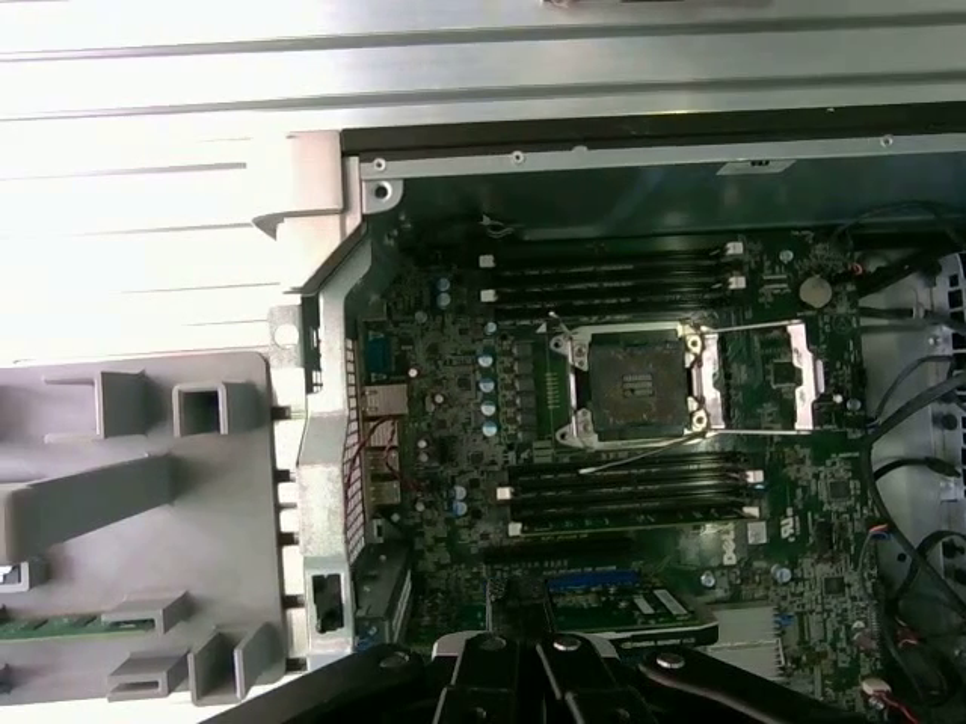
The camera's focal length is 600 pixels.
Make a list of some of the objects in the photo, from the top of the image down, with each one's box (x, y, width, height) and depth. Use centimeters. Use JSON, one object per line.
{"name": "black cable", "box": [830, 201, 136, 49], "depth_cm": 34.0}
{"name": "green computer motherboard", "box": [358, 229, 520, 478], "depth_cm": 36.2}
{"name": "black RAM slot", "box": [494, 240, 226, 33], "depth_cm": 36.5}
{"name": "black RAM slot", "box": [489, 267, 232, 23], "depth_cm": 36.3}
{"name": "black RAM slot", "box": [497, 279, 218, 27], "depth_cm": 36.4}
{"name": "black RAM slot", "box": [494, 293, 230, 30], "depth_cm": 36.4}
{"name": "black cable", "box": [859, 306, 107, 30], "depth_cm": 38.4}
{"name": "metal CPU socket", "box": [549, 321, 171, 128], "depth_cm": 36.2}
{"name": "gray plastic tray", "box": [0, 353, 284, 351], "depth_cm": 33.5}
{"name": "black cable", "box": [865, 373, 101, 108], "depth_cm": 31.7}
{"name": "black cable", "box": [860, 445, 106, 176], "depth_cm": 37.4}
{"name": "black RAM slot", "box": [507, 452, 240, 34], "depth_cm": 35.9}
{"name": "black RAM slot", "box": [512, 468, 234, 30], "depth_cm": 35.9}
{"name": "black RAM slot", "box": [510, 478, 233, 30], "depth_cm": 36.0}
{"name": "black RAM slot", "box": [510, 493, 236, 29], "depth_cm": 35.6}
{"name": "black RAM slot", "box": [515, 504, 232, 33], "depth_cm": 34.9}
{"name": "black cable", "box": [891, 529, 75, 74], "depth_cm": 35.8}
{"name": "black cable", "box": [874, 591, 57, 125], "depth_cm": 35.0}

